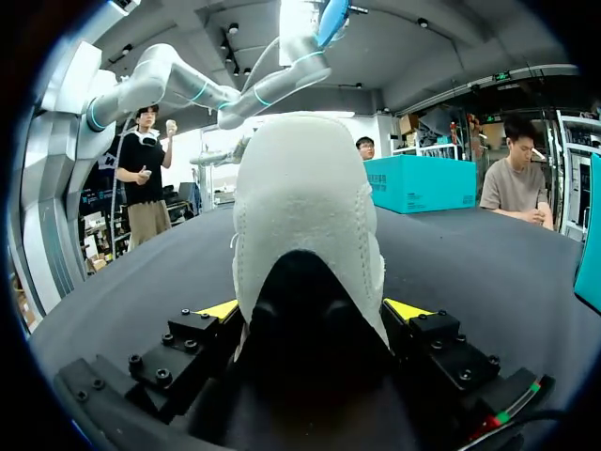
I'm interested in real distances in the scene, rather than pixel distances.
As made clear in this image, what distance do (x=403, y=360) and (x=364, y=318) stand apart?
3.1 centimetres

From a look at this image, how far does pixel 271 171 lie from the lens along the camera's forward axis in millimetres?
74

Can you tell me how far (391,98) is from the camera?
4.08 metres

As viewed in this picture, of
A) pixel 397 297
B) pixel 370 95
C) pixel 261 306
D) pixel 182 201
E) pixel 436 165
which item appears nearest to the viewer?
pixel 261 306

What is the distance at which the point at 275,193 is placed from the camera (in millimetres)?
72

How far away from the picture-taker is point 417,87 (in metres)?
3.00

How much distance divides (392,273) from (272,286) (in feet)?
0.48

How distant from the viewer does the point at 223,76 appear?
2.48 meters

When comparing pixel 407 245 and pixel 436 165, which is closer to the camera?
pixel 407 245

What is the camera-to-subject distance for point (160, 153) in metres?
1.14

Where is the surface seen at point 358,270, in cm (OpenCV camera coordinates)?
(1.7, 1.6, 7.8)

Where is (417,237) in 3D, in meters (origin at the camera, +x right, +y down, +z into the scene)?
(0.158, 0.009, 0.277)

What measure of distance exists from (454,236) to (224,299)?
0.33 m

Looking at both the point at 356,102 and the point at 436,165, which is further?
the point at 356,102

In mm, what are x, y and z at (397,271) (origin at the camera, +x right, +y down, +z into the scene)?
(84, 40, 186)

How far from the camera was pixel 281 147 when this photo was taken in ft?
0.24

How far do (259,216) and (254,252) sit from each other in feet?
0.05

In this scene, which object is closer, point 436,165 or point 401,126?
point 436,165

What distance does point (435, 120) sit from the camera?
2.59m

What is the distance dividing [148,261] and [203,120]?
17.892ft

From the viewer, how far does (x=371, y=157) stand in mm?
1913

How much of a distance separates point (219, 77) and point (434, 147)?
422.5 cm

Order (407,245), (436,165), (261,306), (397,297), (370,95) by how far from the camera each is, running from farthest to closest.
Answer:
(370,95) > (436,165) > (407,245) > (397,297) > (261,306)
